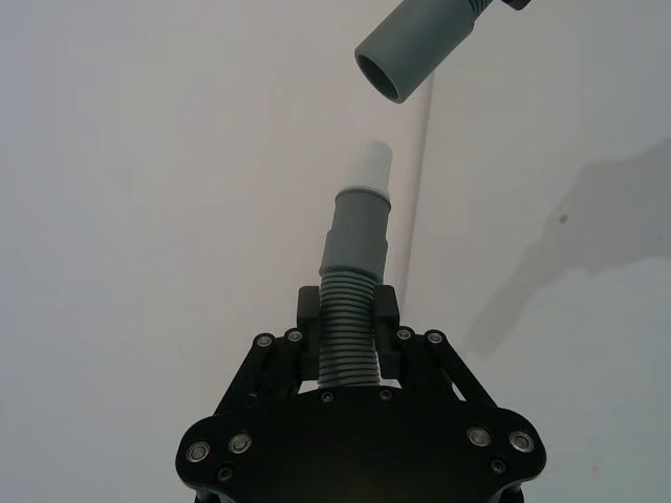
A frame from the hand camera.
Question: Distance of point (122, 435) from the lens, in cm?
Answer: 32

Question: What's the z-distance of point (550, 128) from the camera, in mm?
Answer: 302

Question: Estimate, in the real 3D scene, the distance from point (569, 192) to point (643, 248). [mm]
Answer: 62

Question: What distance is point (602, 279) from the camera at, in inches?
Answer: 9

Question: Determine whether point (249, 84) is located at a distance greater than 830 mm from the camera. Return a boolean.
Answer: False

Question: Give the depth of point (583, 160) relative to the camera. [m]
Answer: 0.27

